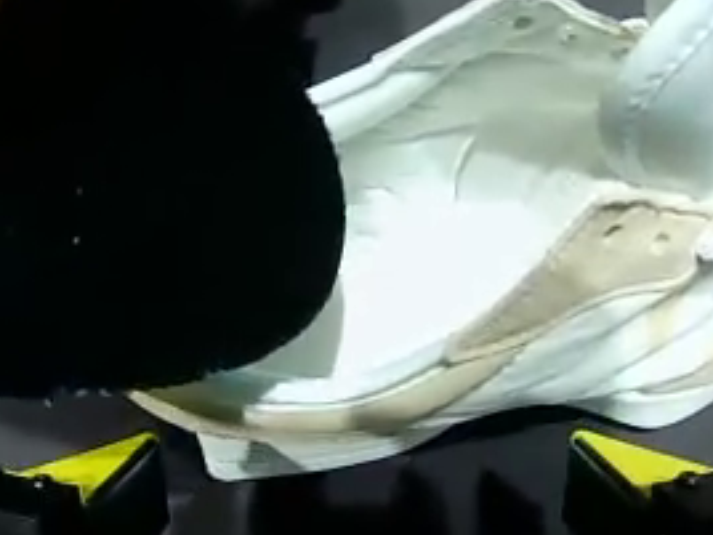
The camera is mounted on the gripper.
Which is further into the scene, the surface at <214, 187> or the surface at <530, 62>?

the surface at <530, 62>

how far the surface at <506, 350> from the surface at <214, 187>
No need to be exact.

6 centimetres

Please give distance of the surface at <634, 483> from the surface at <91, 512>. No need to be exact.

9 centimetres

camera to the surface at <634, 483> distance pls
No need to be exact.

9 centimetres

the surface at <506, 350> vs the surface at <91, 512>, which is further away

the surface at <506, 350>

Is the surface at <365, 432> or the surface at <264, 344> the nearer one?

the surface at <264, 344>

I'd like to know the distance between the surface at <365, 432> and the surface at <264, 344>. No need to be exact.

4 centimetres

